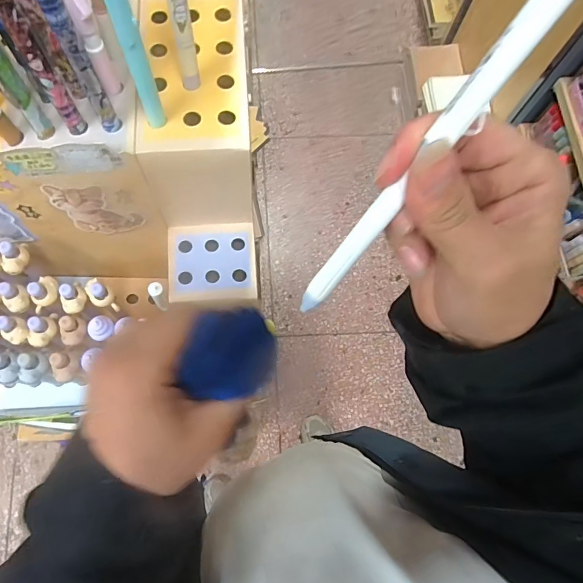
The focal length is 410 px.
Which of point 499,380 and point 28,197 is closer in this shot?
point 499,380

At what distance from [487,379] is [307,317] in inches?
51.92

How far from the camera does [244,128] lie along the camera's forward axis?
265mm

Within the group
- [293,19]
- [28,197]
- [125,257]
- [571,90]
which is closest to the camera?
[28,197]

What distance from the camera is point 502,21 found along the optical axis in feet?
4.827

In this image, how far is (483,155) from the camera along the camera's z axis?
0.180 metres

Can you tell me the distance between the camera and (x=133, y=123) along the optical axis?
0.860 ft

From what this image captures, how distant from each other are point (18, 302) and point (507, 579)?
0.375 metres

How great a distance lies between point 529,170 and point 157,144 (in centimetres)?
20.0

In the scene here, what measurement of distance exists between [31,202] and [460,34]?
1.862m

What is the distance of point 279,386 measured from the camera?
1.484 metres

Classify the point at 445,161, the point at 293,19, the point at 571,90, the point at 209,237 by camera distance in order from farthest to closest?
the point at 293,19 → the point at 571,90 → the point at 209,237 → the point at 445,161

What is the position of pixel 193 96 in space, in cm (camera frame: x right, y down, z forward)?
(-6.5, -12.2, 27.2)

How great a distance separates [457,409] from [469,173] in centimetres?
13.3

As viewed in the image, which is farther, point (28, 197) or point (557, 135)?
point (557, 135)

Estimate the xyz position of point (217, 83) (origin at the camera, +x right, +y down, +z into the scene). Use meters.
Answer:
(-0.050, -0.132, 0.276)

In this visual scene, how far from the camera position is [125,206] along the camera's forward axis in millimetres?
305

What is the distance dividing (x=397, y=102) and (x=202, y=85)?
1.701 m

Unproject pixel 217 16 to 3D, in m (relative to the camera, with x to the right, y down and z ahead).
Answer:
(-0.053, -0.183, 0.294)

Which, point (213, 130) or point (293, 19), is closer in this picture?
point (213, 130)

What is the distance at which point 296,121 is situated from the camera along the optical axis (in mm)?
1753

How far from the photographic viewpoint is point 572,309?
0.202m

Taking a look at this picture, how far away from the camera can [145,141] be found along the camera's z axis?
258 mm
